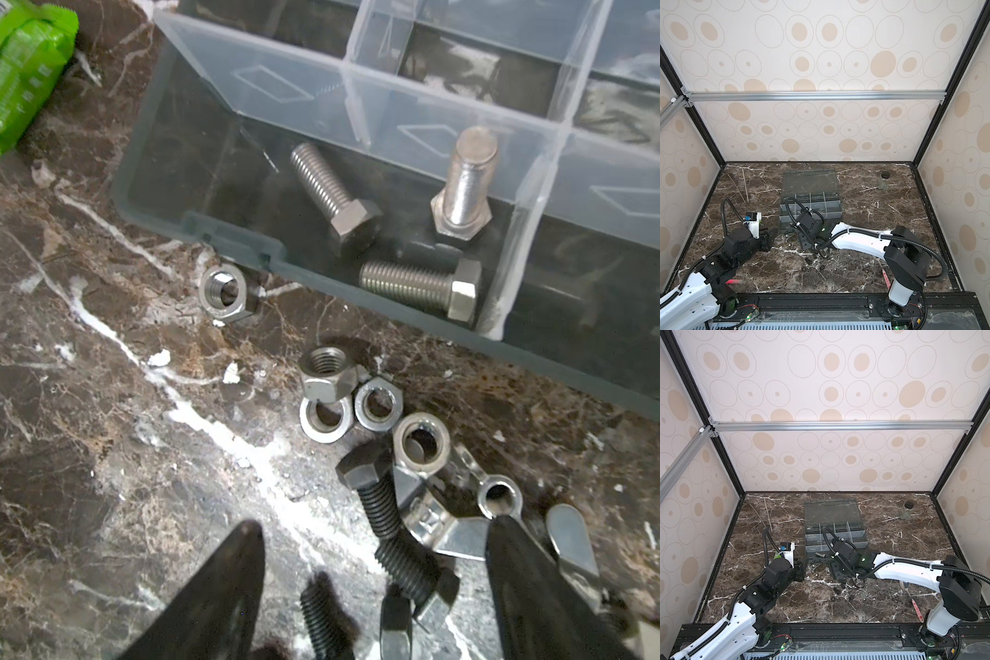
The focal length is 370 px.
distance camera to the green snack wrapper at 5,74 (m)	0.19
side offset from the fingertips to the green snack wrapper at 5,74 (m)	0.19 left
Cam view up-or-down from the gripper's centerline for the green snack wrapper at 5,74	up
